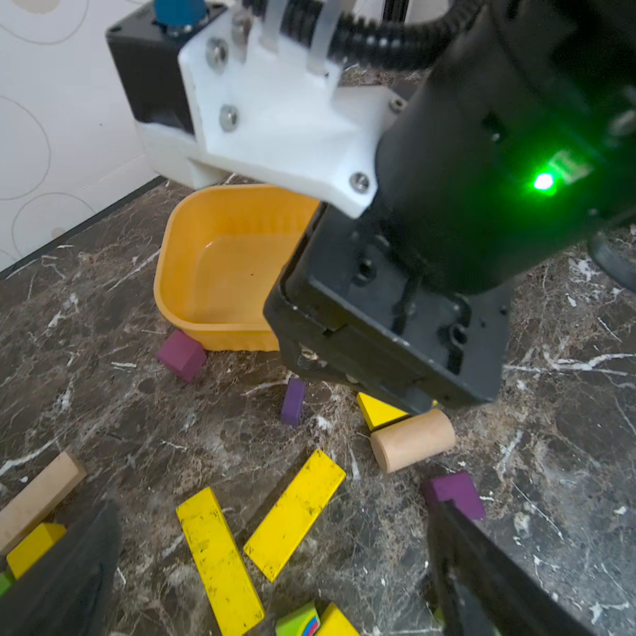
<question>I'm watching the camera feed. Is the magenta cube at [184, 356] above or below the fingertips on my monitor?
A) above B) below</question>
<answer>A)</answer>
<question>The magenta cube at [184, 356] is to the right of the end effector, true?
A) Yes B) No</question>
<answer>B)</answer>
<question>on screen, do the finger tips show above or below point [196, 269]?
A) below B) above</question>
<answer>A)</answer>
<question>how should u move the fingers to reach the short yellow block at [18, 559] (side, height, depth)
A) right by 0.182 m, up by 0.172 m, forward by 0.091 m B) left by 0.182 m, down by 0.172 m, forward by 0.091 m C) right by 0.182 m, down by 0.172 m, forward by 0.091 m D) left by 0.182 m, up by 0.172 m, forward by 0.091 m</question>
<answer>B)</answer>
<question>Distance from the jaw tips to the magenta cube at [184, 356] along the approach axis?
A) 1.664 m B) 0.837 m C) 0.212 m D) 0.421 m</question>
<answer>C)</answer>
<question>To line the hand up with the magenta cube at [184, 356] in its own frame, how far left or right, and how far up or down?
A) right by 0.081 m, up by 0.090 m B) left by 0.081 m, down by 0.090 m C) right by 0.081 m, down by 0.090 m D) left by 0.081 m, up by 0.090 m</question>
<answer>B)</answer>
